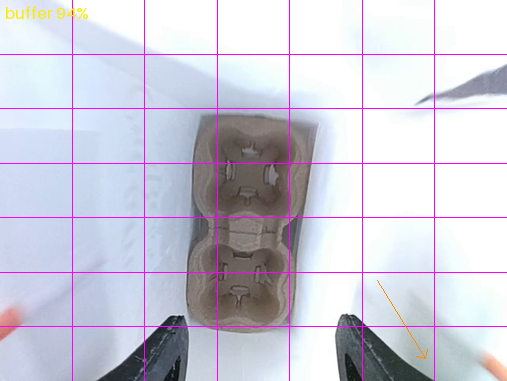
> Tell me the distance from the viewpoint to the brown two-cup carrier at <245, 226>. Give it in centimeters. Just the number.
25.0
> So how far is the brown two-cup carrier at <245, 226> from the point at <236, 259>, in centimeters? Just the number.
6.1
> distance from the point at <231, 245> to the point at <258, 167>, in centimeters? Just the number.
9.0
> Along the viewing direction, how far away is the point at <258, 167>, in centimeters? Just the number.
28.9
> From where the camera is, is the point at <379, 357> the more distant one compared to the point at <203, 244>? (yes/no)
No.
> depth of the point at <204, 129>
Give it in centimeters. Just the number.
24.2
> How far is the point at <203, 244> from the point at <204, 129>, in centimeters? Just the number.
10.7
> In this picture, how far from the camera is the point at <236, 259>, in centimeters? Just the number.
29.1
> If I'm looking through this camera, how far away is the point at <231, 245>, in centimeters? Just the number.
25.2
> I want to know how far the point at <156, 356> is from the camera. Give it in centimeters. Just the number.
6.7
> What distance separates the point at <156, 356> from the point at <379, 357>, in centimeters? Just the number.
6.6
